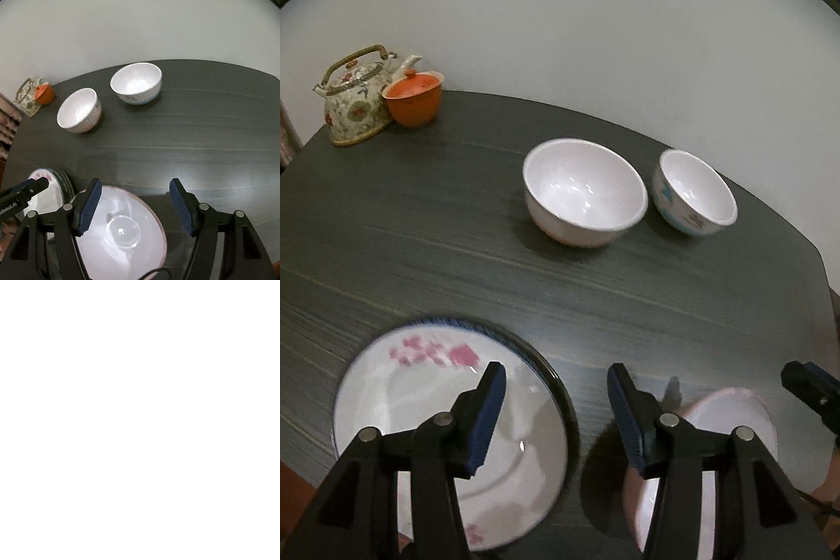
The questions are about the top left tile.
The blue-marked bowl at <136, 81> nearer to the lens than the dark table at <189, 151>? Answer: No.
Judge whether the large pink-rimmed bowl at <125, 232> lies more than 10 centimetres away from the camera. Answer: Yes.
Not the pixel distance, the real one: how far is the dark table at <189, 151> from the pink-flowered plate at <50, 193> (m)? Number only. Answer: 0.34
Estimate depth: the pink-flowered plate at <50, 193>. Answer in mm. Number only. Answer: 258
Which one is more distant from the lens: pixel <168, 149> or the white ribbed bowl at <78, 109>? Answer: white ribbed bowl at <78, 109>
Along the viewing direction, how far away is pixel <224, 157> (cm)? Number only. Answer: 23
